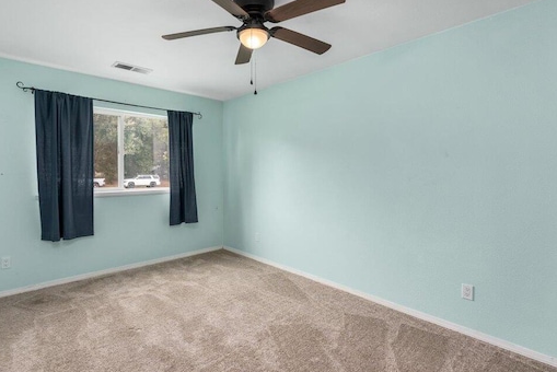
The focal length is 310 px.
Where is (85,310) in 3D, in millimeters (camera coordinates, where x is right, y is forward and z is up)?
(-1762, 2684, -1131)

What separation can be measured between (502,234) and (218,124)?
12.5 feet

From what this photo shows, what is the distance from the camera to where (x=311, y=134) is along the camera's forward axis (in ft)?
11.9

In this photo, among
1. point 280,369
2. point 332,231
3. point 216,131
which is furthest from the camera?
point 216,131

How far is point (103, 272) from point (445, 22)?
14.1 feet

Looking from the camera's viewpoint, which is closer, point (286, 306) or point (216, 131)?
point (286, 306)

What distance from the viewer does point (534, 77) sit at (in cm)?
223

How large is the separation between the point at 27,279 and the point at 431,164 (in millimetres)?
4116

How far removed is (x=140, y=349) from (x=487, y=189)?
111 inches

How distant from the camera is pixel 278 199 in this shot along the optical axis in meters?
4.07

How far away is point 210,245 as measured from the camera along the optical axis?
189 inches

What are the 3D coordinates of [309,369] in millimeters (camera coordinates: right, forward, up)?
(187, 2034, -1177)

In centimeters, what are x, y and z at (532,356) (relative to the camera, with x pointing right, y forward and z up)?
(171, 228, -115)

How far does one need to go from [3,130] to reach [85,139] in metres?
0.73

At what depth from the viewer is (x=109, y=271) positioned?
366 cm

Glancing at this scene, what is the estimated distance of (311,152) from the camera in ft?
11.9

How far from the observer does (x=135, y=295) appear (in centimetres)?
303

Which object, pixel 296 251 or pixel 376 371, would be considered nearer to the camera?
pixel 376 371

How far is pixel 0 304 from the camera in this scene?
2.71 m

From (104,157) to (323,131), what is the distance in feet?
8.81

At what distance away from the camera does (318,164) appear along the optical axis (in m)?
3.56

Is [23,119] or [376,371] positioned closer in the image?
[376,371]

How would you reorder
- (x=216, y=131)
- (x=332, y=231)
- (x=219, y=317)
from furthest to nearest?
1. (x=216, y=131)
2. (x=332, y=231)
3. (x=219, y=317)
